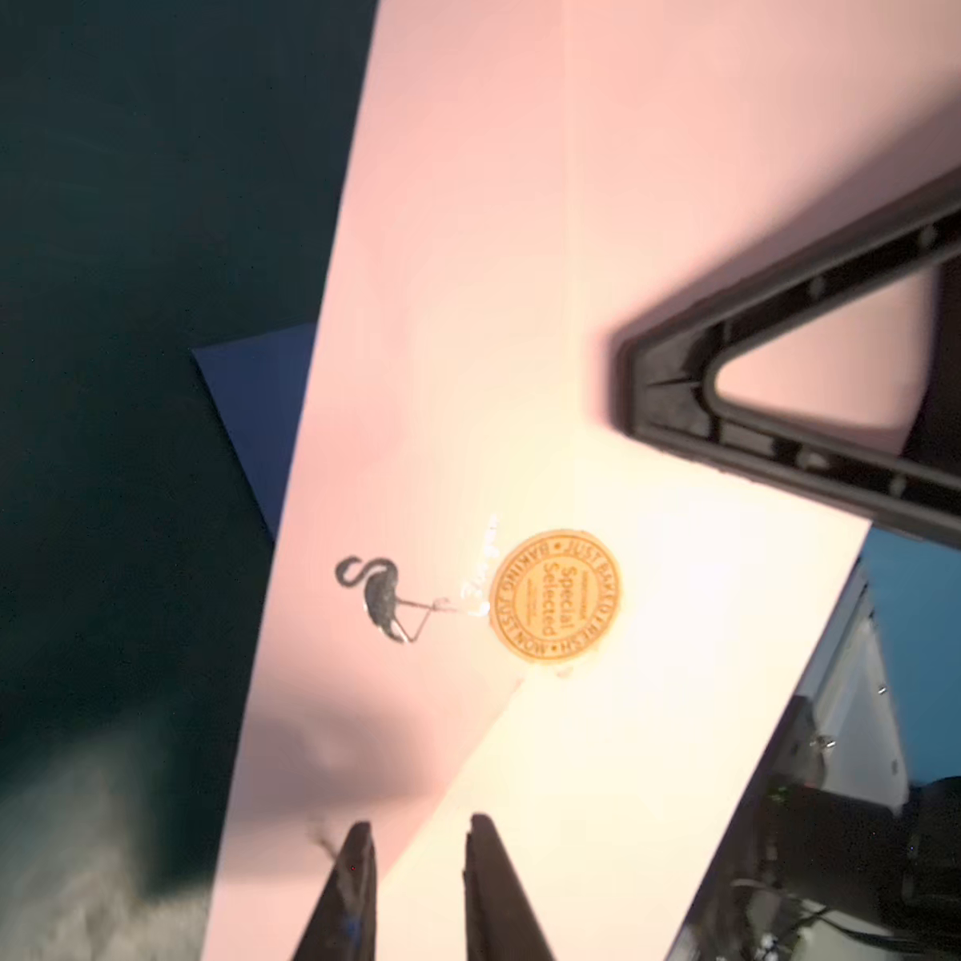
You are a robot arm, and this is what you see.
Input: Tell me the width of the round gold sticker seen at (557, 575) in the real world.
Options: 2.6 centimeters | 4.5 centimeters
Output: 2.6 centimeters
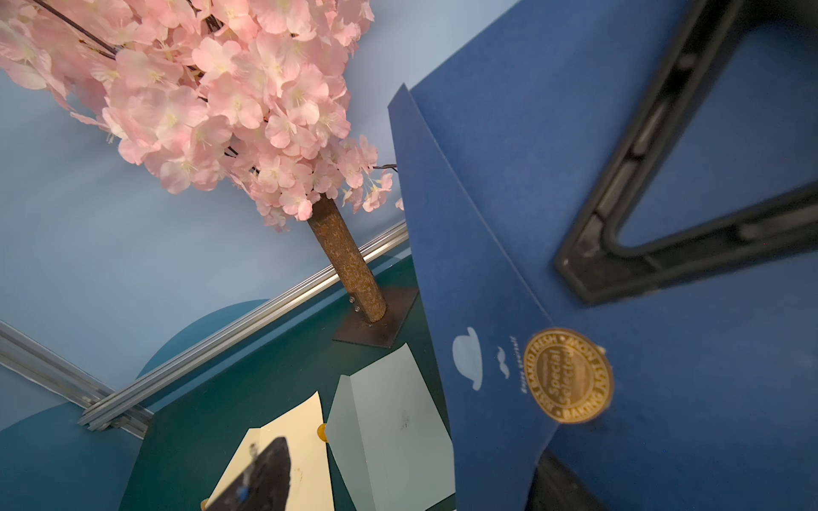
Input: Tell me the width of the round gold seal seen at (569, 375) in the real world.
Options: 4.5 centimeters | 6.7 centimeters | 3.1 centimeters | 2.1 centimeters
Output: 2.1 centimeters
